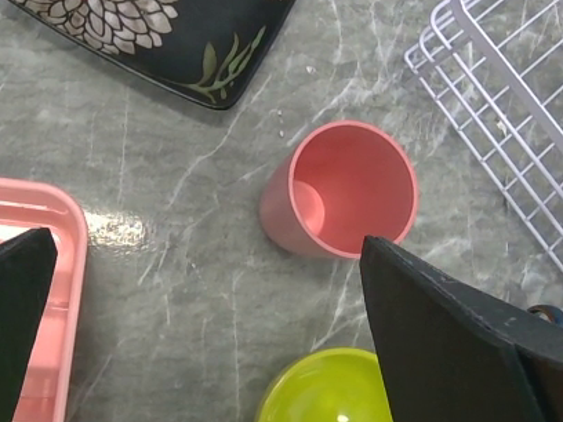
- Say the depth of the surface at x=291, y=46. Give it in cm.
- I'd say 42.6cm.
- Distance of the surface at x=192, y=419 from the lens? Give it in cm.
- Estimated at 36.4cm.
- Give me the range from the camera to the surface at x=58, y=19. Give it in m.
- Approximately 0.349m.
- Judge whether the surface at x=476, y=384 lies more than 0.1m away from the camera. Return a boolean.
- False
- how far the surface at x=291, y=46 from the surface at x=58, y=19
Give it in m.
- That's roughly 0.178m.
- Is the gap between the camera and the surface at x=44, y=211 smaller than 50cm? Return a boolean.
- True
